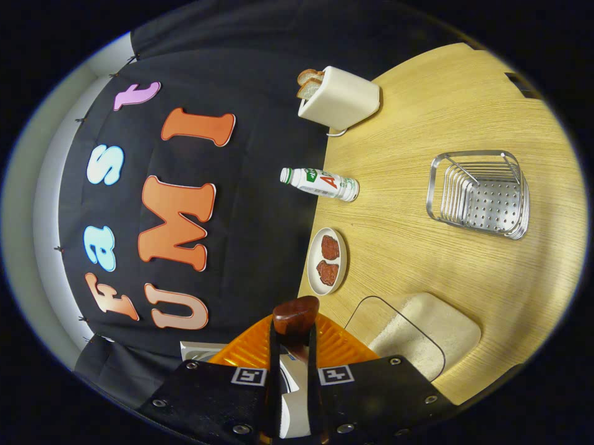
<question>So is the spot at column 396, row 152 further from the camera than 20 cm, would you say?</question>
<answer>yes</answer>
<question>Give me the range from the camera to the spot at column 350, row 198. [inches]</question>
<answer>About 19.2 in.</answer>
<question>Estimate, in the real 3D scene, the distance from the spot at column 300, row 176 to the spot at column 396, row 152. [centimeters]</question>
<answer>Close to 22.2 cm.</answer>
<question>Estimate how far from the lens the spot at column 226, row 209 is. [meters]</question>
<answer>I'd say 0.720 m.</answer>
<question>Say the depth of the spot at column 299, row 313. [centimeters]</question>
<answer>The depth is 10.4 cm.</answer>
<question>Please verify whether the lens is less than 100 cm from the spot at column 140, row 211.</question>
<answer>yes</answer>
